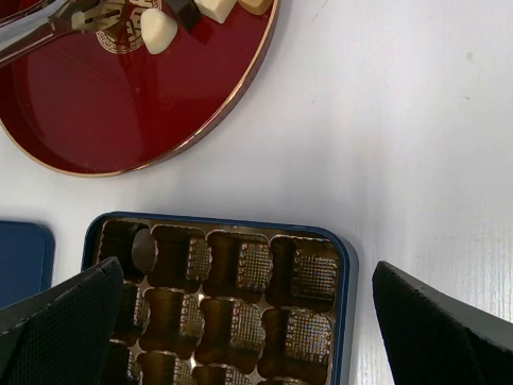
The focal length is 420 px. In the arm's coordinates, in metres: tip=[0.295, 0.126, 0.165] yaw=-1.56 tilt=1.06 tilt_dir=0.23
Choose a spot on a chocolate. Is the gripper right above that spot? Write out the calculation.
Chocolate: at (182, 6)
Spot straight below the gripper: (325, 275)
Gap right in the image ~ -0.103 m
Gap up in the image ~ 0.208 m
Image right, in the arm's axes = (cos(yaw), sin(yaw)) = (cos(-1.56), sin(-1.56)) = (0.011, -1.000)
Image up, in the arm's axes = (-sin(yaw), cos(yaw)) = (1.000, 0.011)
Move = gap right * image right + gap up * image up = -0.103 * (0.011, -1.000) + 0.208 * (1.000, 0.011) = (0.207, 0.105) m
Goal = tip + move = (0.295, 0.126) + (0.207, 0.105) = (0.502, 0.231) m
Distance to move = sqrt(0.207**2 + 0.105**2) = 0.232 m
Lined up (within 0.02 m)? 0.232 >= 0.02, so no
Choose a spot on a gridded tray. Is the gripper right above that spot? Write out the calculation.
Gridded tray: at (217, 380)
Spot straight below the gripper: (325, 275)
Gap right in the image ~ -0.076 m
Gap up in the image ~ -0.072 m
Image right, in the arm's axes = (cos(yaw), sin(yaw)) = (cos(-1.56), sin(-1.56)) = (0.011, -1.000)
Image up, in the arm's axes = (-sin(yaw), cos(yaw)) = (1.000, 0.011)
Move = gap right * image right + gap up * image up = -0.076 * (0.011, -1.000) + (-0.072) * (1.000, 0.011) = (-0.073, 0.075) m
Goal = tip + move = (0.295, 0.126) + (-0.073, 0.075) = (0.222, 0.201) m
Distance to move = sqrt((-0.073)**2 + 0.075**2) = 0.105 m
Lined up (within 0.02 m)? 0.105 >= 0.02, so no
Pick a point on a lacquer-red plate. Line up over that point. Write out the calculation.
Lacquer-red plate: at (92, 105)
Spot straight below the gripper: (325, 275)
Gap right in the image ~ -0.207 m
Gap up in the image ~ 0.152 m
Image right, in the arm's axes = (cos(yaw), sin(yaw)) = (cos(-1.56), sin(-1.56)) = (0.011, -1.000)
Image up, in the arm's axes = (-sin(yaw), cos(yaw)) = (1.000, 0.011)
Move = gap right * image right + gap up * image up = -0.207 * (0.011, -1.000) + 0.152 * (1.000, 0.011) = (0.150, 0.209) m
Goal = tip + move = (0.295, 0.126) + (0.150, 0.209) = (0.445, 0.335) m
Distance to move = sqrt(0.150**2 + 0.209**2) = 0.257 m
Already lined up (within 0.02 m)? 0.257 >= 0.02, so no
